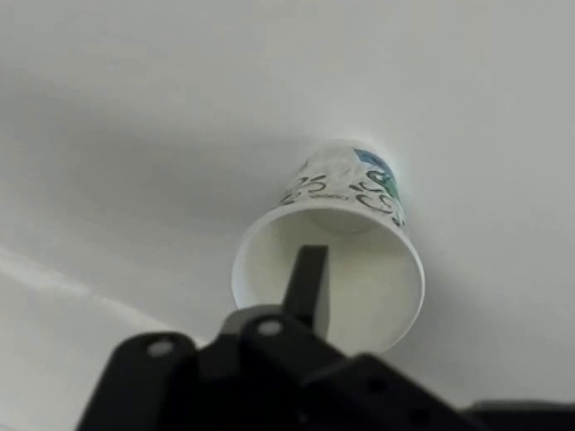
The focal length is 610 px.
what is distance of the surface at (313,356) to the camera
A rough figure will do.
106 millimeters
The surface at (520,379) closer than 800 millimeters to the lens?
yes
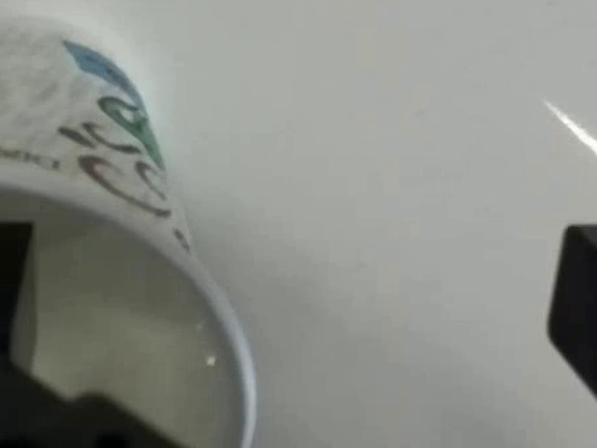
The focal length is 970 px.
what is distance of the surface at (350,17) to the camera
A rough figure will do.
243 millimeters
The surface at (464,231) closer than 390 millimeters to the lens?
yes
